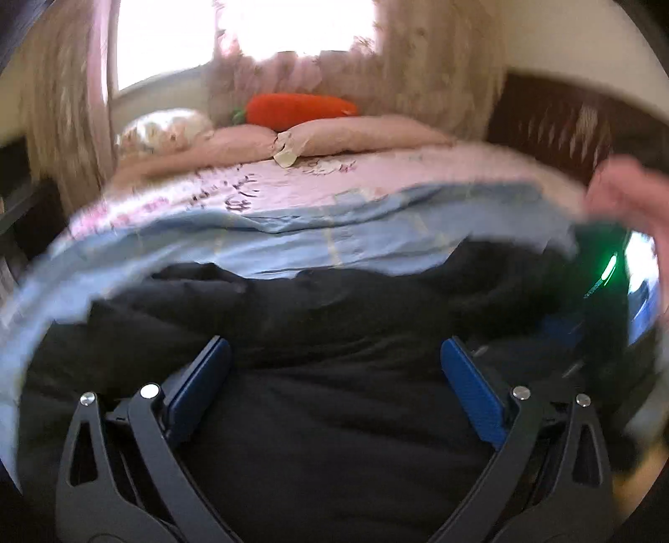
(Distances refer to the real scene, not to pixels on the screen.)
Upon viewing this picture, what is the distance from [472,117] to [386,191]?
1109 millimetres

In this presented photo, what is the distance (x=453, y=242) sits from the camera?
0.337 meters

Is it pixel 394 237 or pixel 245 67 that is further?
pixel 245 67

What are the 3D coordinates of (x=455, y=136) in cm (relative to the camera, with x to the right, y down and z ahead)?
(65.2, -69.8, 114.5)

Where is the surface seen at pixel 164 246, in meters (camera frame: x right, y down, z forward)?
(-0.255, -0.029, 0.324)

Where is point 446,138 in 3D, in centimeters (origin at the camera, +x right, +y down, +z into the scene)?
(46.5, -53.0, 89.6)

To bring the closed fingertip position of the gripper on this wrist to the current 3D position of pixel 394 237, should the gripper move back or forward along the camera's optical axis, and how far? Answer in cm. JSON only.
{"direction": "forward", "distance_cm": 22.5}

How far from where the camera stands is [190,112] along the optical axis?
700 millimetres

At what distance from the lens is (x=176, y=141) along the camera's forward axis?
65.4cm

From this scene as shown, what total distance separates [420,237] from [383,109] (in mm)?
1012

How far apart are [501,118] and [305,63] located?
45.66 inches

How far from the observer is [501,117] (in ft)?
3.606

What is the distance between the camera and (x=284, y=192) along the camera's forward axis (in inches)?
19.48

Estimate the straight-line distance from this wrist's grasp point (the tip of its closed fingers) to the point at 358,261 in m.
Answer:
0.184

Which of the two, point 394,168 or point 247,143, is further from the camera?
point 247,143

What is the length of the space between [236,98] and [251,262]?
0.982 meters

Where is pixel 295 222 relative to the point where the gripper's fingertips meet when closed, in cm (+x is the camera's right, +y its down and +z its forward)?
(-5.5, -9.8, 23.6)

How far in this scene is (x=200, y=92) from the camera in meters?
0.838

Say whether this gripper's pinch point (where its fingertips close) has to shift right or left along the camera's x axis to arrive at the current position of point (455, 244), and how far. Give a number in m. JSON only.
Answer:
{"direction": "right", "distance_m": 0.170}

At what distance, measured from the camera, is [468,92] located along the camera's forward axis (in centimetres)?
101.4

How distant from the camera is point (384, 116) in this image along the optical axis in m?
0.982

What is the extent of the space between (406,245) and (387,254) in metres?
0.035

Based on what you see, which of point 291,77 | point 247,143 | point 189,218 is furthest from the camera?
point 291,77

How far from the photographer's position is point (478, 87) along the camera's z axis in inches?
39.31

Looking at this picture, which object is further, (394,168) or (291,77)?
(291,77)

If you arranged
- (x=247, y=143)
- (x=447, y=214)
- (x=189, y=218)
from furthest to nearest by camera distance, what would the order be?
1. (x=247, y=143)
2. (x=447, y=214)
3. (x=189, y=218)

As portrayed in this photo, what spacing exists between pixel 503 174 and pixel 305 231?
673mm
